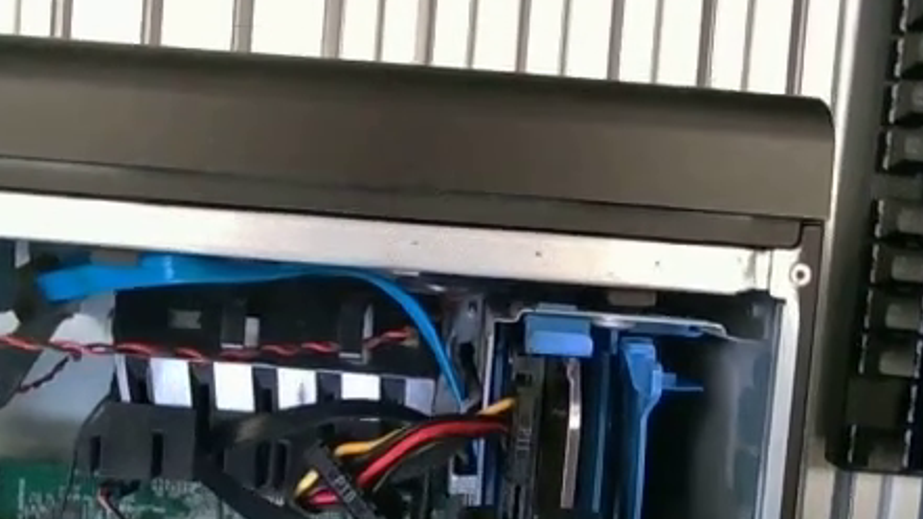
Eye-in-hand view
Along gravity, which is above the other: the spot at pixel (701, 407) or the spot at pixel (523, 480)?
The spot at pixel (523, 480).
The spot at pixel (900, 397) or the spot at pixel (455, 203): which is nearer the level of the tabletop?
The spot at pixel (900, 397).
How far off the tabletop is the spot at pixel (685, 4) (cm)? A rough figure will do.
0 cm.
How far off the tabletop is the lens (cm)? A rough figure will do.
37 cm.
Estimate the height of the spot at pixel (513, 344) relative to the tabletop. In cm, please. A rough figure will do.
15 cm.
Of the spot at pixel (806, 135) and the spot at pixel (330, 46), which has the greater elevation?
The spot at pixel (806, 135).
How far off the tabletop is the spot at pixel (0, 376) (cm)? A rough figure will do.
16 cm.
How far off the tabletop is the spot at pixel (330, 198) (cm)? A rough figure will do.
17 cm.
